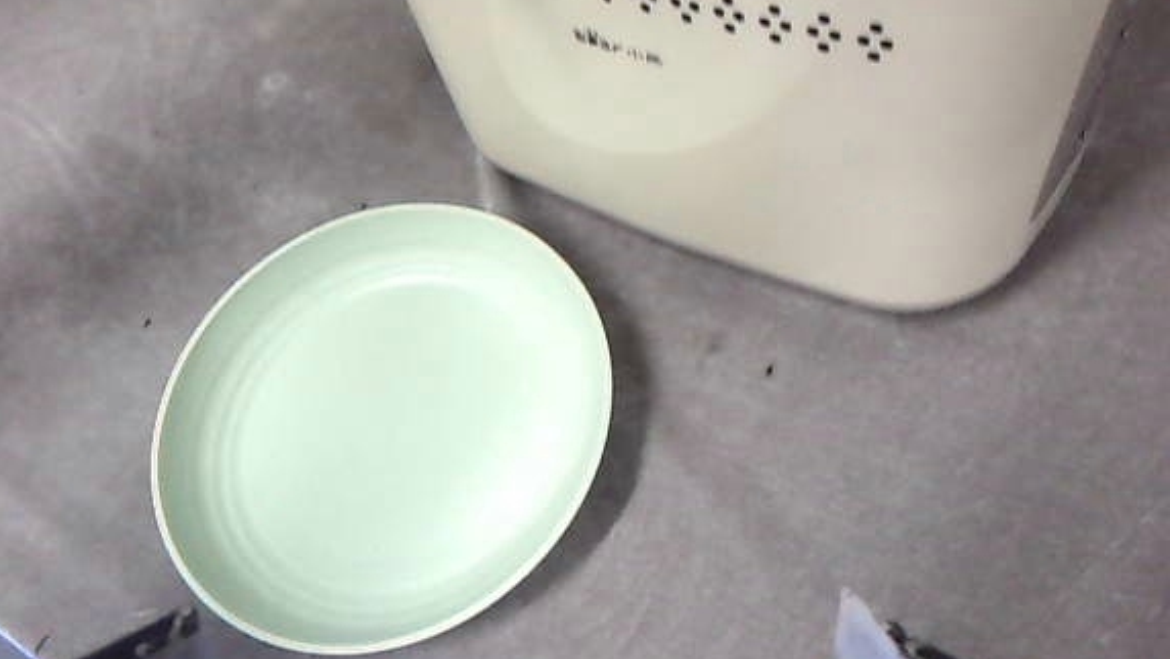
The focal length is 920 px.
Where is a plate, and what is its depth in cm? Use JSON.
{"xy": [385, 412], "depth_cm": 39.4}
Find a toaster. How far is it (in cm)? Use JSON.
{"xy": [853, 132], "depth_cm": 26.9}
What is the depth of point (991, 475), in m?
0.330
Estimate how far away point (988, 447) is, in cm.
33.4
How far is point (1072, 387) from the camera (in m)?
0.335
